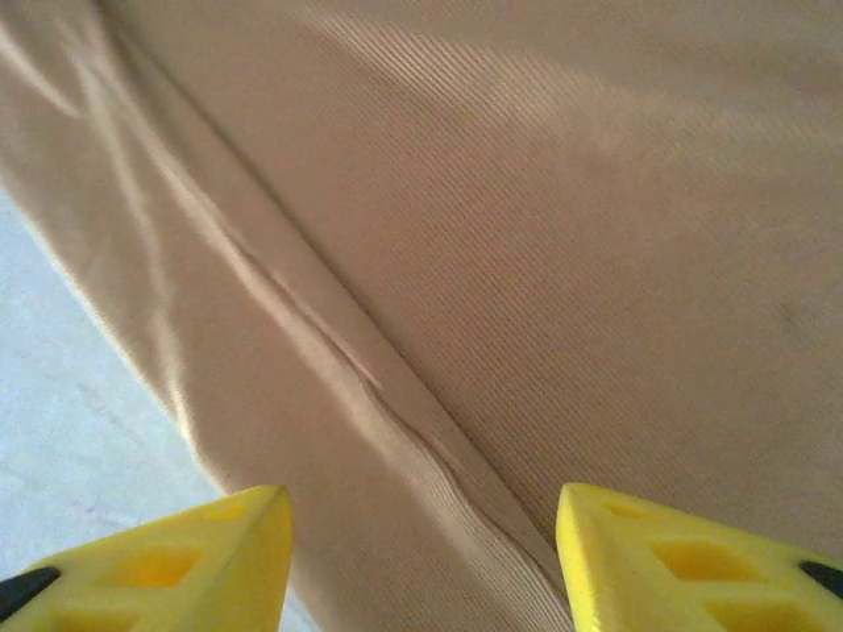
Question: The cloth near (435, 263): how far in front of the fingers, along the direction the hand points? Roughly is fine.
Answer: 76 millimetres

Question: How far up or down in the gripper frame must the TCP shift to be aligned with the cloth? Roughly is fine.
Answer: 19 millimetres up

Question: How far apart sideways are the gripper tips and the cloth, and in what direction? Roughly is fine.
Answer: 4 millimetres to the right

